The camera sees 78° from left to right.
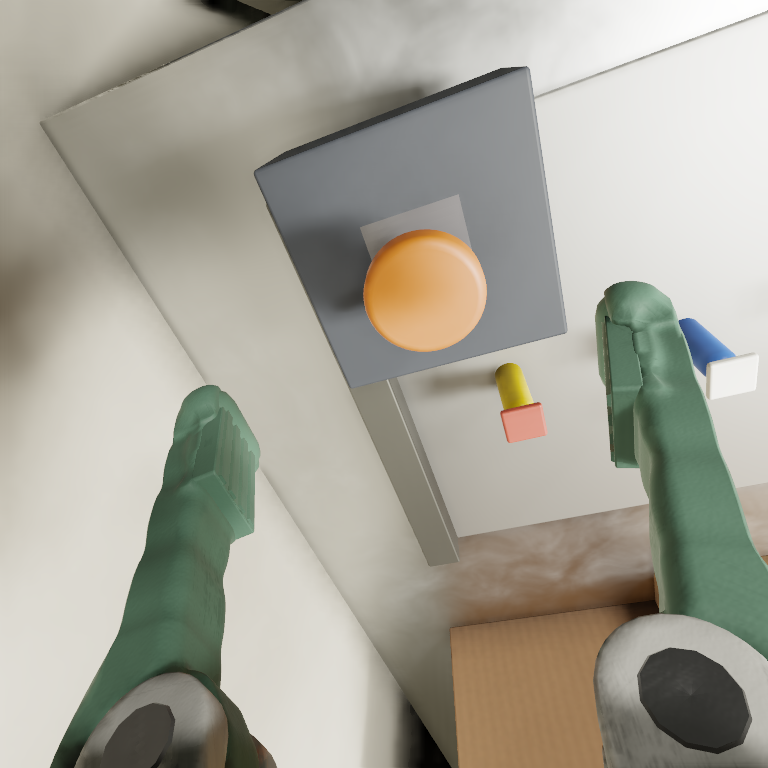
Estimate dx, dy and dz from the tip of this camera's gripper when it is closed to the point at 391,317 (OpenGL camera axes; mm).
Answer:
(-4, 25, -51)

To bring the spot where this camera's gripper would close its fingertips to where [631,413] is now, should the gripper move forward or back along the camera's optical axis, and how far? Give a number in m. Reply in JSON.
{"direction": "back", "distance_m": 0.044}

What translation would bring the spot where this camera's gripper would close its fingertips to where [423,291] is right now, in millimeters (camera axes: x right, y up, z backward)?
(8, 34, -44)

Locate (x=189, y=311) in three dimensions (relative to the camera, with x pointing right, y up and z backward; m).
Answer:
(-0.142, 0.053, -0.344)

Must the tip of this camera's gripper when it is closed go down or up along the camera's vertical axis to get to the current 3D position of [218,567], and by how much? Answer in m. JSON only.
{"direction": "down", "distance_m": 0.041}

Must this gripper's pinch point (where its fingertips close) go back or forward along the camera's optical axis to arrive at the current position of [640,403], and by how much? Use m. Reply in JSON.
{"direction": "back", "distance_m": 0.048}

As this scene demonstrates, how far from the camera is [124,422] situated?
28.7 centimetres

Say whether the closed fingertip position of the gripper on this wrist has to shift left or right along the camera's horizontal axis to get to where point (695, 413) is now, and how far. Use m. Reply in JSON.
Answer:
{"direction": "right", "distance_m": 0.046}

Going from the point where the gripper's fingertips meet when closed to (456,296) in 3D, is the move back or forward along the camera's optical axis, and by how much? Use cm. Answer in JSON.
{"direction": "forward", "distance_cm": 4.5}

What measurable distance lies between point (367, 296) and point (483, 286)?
0.04 m

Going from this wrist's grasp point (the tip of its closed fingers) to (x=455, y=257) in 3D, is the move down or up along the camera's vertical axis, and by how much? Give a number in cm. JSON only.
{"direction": "up", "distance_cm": 4.5}

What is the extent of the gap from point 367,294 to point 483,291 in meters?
0.04

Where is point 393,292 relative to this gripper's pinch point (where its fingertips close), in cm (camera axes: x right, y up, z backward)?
(-0.4, 3.4, -4.5)

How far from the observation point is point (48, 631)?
0.21 m

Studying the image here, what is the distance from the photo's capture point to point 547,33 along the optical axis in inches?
9.66

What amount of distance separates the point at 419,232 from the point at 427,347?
0.04m

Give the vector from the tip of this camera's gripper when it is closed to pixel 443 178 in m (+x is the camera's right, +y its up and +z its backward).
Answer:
(0.018, 0.087, -0.067)

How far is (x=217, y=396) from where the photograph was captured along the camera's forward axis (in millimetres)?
132

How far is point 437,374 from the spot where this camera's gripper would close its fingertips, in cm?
22.1

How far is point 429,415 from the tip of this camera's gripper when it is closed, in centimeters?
24.2
